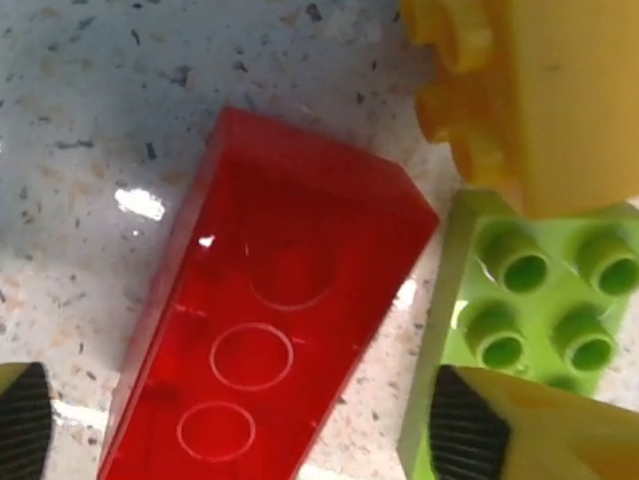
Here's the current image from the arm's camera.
In a depth map from this camera where larger values mean farther, would the lime green studded plastic brick seen at <529, 301> have a larger value than the yellow lego seen at <582, 24>? Format: JSON
Answer: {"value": "yes"}
Which wording, farther from or closer to, turns 'the lime green studded plastic brick seen at <529, 301> is ___ the lens than the yellow lego seen at <582, 24>' into an incorrect statement? Format: JSON
Answer: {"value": "closer to"}
Suppose the lime green studded plastic brick seen at <529, 301> was the goal and the gripper had been traveling to the left as the camera sees it. Has it overshot or stopped short? Format: JSON
Answer: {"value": "overshot"}
